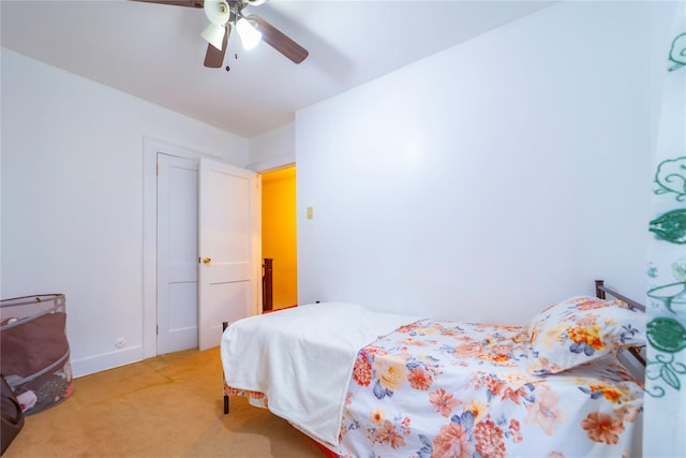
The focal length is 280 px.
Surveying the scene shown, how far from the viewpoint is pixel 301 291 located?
287 cm

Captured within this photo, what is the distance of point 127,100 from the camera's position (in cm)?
271

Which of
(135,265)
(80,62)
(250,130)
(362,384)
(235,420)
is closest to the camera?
(362,384)

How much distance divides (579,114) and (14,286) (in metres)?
3.93

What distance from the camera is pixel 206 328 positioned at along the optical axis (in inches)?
120

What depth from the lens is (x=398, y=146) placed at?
2305 millimetres

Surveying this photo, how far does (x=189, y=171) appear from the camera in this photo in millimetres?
3209

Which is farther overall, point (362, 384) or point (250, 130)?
point (250, 130)

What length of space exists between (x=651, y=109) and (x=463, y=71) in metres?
1.06

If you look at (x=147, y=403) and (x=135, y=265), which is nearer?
(x=147, y=403)

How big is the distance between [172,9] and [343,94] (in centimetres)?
140

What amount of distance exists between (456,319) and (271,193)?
14.1 ft

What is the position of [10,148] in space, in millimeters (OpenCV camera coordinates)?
(-2443, -590, 2092)

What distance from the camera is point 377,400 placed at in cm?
127

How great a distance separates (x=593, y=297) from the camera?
4.81 ft

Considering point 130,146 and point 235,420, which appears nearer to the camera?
point 235,420

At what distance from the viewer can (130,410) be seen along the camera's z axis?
1.86 meters

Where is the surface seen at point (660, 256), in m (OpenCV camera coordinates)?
(0.79, 0.07, 0.71)

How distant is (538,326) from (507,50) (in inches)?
68.1

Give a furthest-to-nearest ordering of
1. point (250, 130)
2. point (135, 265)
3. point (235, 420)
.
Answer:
point (250, 130) → point (135, 265) → point (235, 420)

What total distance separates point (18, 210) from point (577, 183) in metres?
3.78

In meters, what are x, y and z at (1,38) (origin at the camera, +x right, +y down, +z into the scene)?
(-2.35, -1.31, 1.96)

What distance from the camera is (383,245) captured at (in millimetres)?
2354
